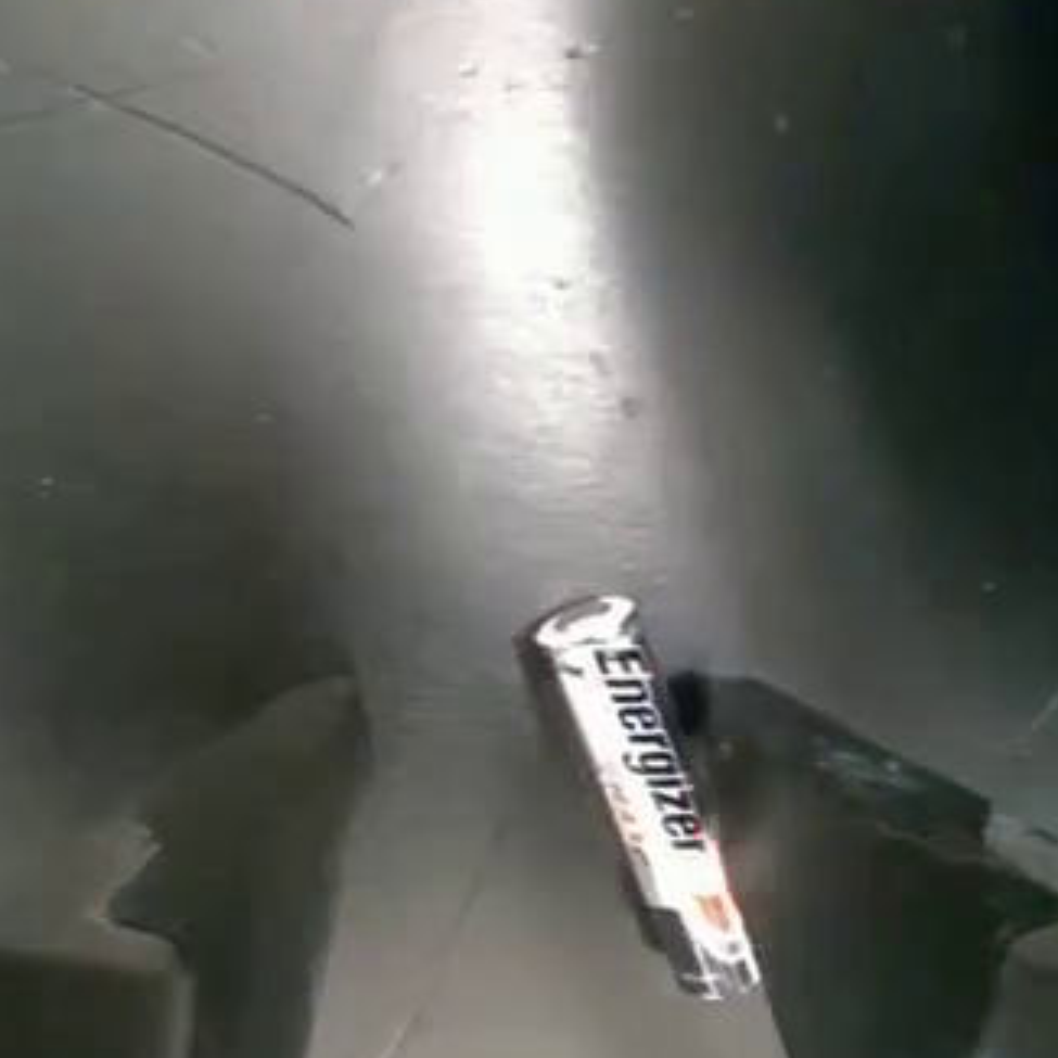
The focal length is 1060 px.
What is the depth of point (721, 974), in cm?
11.5
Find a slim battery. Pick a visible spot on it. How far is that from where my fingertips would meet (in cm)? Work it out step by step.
Where the fingertips would meet: pixel (523, 725), depth ~ 10.9 cm
Slim battery: pixel (590, 668), depth ~ 11.1 cm
Forward = object depth - fingertip depth = 11.1 - 10.9 = 0.2 cm
Right of the fingertips ~ 0.7 cm
Down from the fingertips ~ -0.6 cm
Distance = sqrt(forward**2 + right**2 + down**2) = sqrt(0.2**2 + 0.7**2 + (-0.6)**2) = 0.9 cm
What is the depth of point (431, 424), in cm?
10.8
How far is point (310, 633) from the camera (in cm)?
10.9
